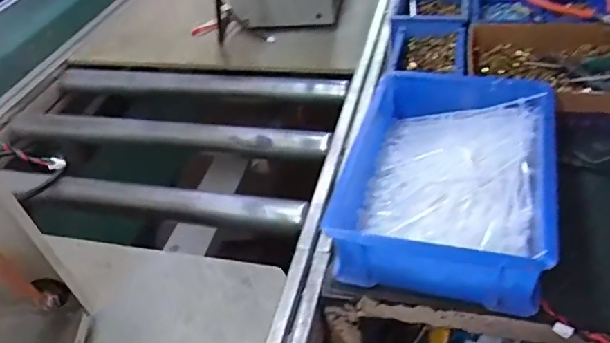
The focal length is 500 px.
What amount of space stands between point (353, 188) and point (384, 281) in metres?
0.116

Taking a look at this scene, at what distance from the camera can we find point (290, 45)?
986 millimetres

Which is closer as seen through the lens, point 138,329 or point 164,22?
point 138,329

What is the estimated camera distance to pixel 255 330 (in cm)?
51.1

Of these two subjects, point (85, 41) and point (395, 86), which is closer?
point (395, 86)

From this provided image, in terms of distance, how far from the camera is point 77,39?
1.183 meters

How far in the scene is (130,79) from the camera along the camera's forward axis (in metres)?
0.972

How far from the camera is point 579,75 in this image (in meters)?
0.694

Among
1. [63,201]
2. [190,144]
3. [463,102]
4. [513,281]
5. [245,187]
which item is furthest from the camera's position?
[245,187]

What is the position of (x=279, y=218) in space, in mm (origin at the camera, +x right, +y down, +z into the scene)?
(-34, 62, 658)

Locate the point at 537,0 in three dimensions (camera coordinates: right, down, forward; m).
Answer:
(0.376, -0.277, 0.803)

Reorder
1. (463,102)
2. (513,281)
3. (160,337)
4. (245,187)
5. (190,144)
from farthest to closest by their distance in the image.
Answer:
(245,187)
(190,144)
(463,102)
(160,337)
(513,281)

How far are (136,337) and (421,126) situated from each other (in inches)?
16.96

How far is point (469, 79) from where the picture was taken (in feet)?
2.103

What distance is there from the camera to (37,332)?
0.516 meters

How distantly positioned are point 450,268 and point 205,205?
1.191ft

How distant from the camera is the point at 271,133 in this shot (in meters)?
0.780

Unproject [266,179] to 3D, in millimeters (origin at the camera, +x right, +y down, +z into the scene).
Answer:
(-85, 18, 1098)

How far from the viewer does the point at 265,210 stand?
2.172 feet

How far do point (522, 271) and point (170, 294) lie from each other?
1.210ft

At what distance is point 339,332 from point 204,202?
262 millimetres

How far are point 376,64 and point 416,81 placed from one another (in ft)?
0.709

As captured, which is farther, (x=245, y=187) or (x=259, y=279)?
(x=245, y=187)
